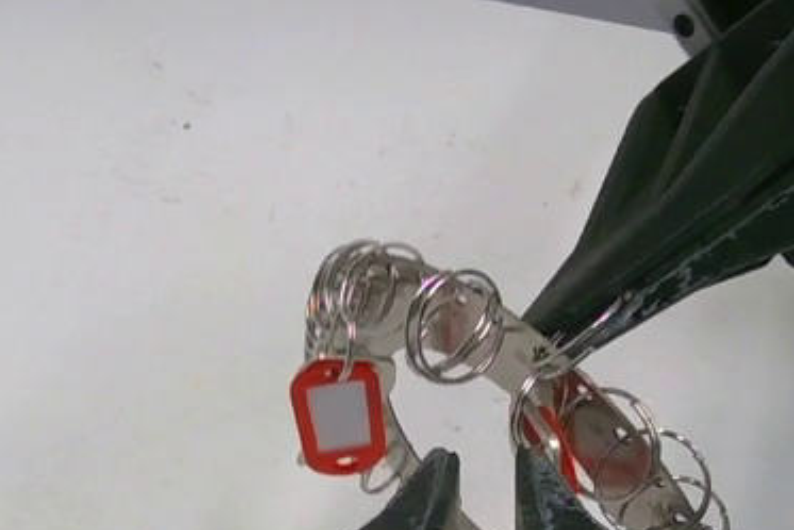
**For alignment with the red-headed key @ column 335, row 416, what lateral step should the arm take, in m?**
left by 0.036 metres

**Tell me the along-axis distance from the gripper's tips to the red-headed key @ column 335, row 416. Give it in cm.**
3.2 centimetres

